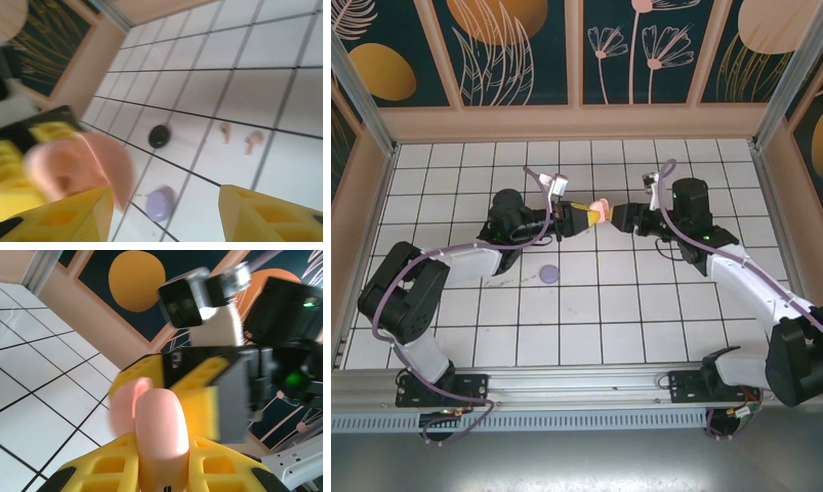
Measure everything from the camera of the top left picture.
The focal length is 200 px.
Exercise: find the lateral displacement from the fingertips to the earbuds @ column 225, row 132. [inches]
It comes to 4 inches right.
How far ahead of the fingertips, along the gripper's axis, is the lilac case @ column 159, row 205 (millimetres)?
Around 162 millimetres to go.
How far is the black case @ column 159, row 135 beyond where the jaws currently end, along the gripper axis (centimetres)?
Estimated 27 centimetres.
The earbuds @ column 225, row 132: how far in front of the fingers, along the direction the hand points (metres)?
0.21 metres more.
